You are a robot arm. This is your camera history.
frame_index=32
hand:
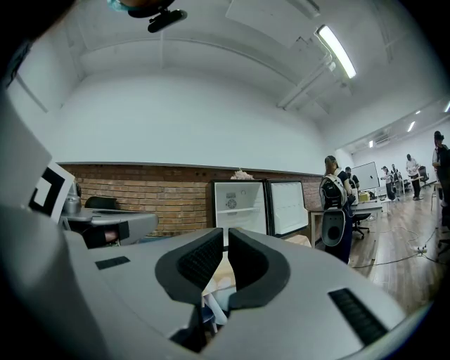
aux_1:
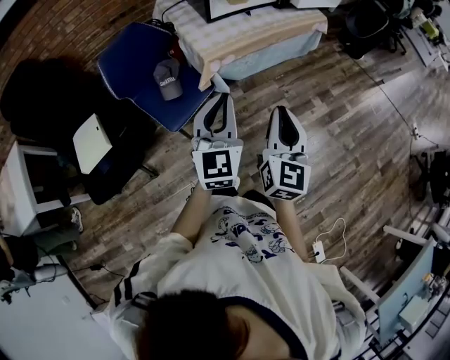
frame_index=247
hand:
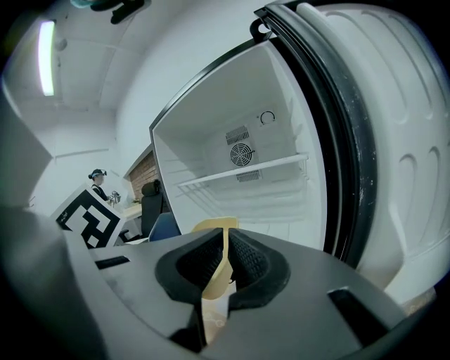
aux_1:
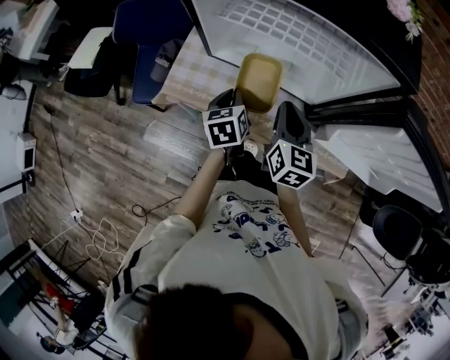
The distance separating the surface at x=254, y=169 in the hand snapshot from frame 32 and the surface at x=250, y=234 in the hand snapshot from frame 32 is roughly 117.6 cm.
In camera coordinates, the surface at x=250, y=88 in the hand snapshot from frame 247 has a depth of 20.1 cm.
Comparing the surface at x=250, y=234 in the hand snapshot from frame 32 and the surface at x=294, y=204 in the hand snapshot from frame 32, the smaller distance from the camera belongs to the surface at x=250, y=234 in the hand snapshot from frame 32.
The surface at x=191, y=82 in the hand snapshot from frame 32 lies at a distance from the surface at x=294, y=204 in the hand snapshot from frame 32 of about 194.6 cm.
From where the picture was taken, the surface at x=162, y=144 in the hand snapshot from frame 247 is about 31.3 cm away.
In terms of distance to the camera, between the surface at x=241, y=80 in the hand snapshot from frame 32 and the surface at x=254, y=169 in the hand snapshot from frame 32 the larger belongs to the surface at x=241, y=80 in the hand snapshot from frame 32.
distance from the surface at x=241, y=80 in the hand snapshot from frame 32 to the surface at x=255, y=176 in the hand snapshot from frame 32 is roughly 179.4 cm
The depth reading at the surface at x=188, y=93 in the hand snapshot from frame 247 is 18.6 cm.
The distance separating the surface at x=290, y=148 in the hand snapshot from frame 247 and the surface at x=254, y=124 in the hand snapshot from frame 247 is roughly 14.0 cm.
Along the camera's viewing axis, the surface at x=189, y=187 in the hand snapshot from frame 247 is 37.7 cm out.
